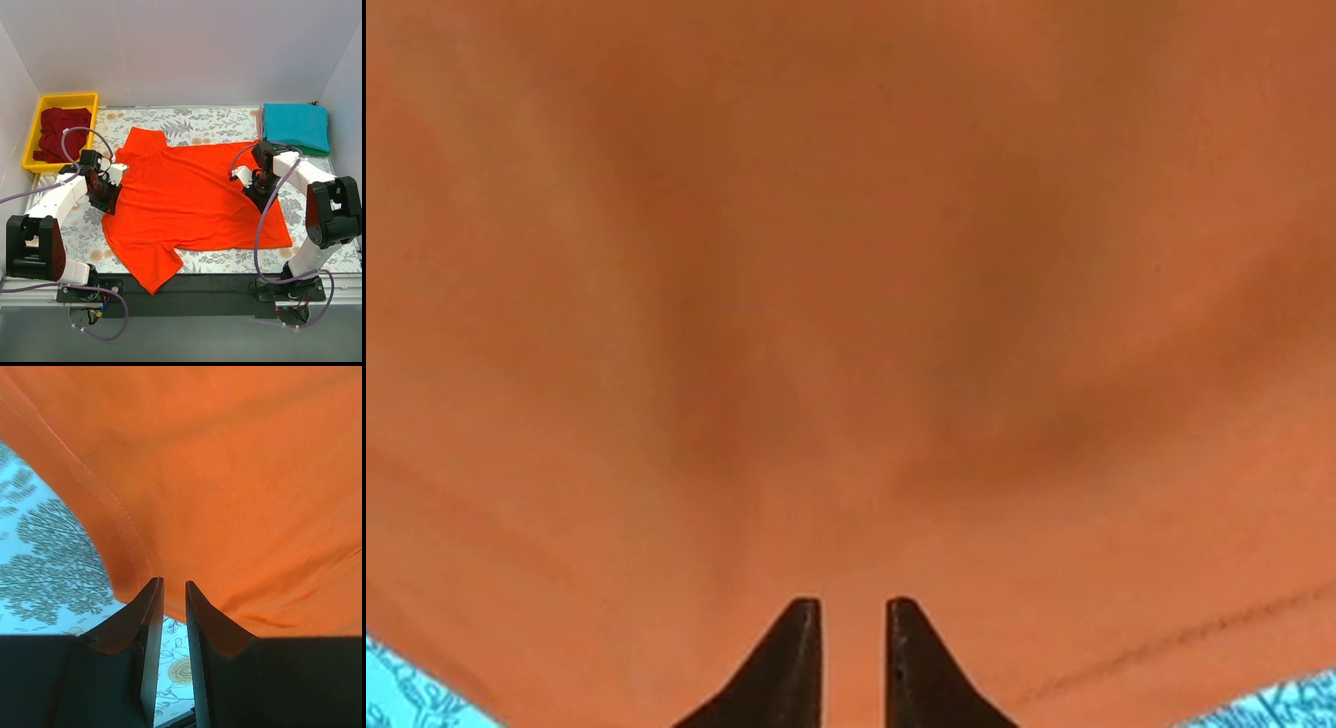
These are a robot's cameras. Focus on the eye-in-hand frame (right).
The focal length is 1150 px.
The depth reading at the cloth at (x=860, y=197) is one hundred forty-two millimetres.
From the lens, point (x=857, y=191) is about one hundred forty-two millimetres away.
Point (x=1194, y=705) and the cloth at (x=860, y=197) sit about one hundred sixteen millimetres from each other.
